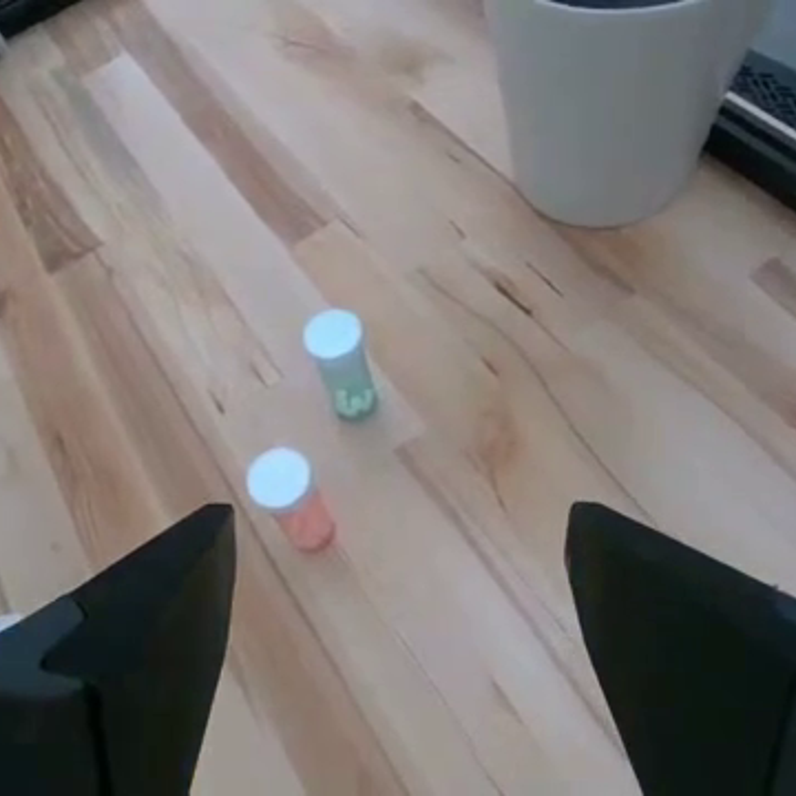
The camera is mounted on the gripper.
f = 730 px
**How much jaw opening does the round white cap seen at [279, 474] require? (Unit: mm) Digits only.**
26

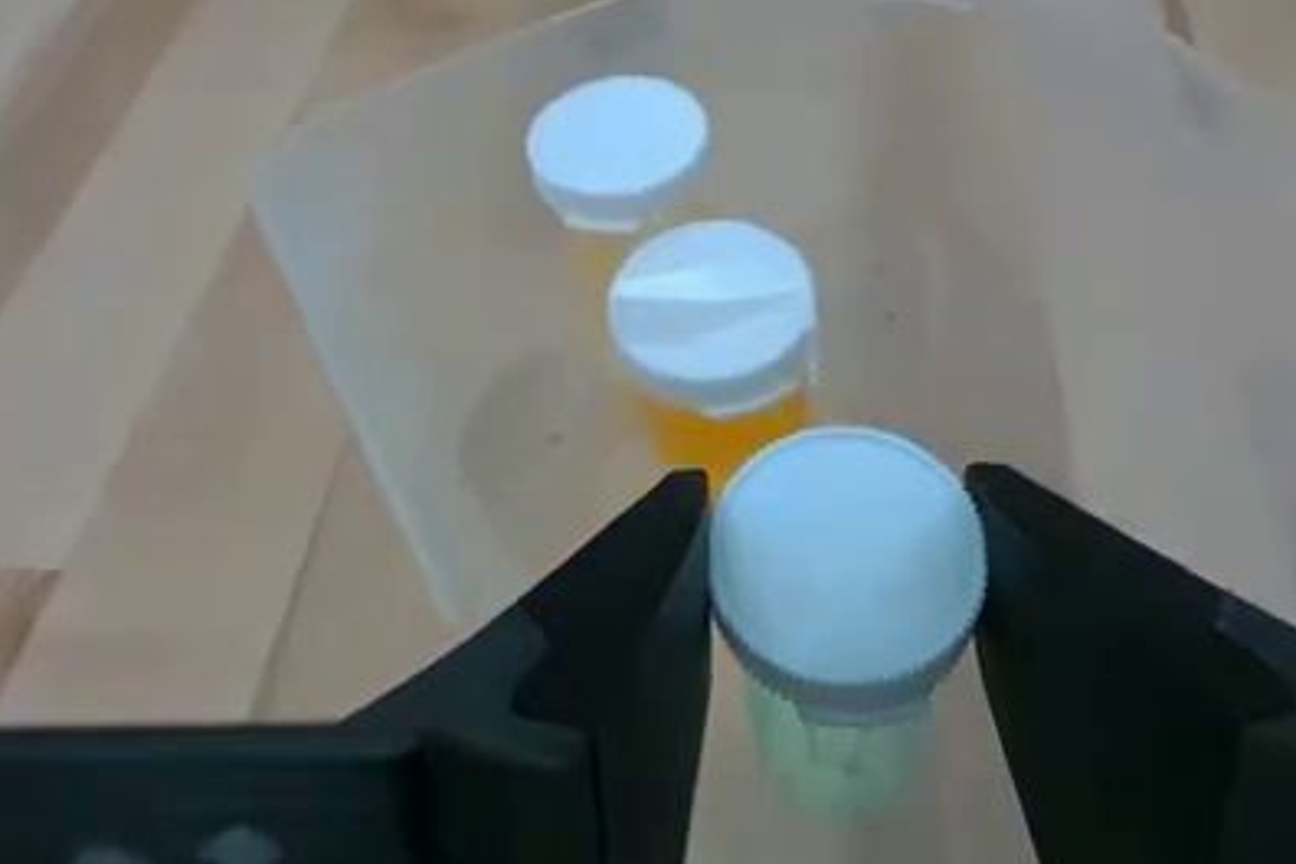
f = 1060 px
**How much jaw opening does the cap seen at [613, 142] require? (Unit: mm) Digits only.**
25

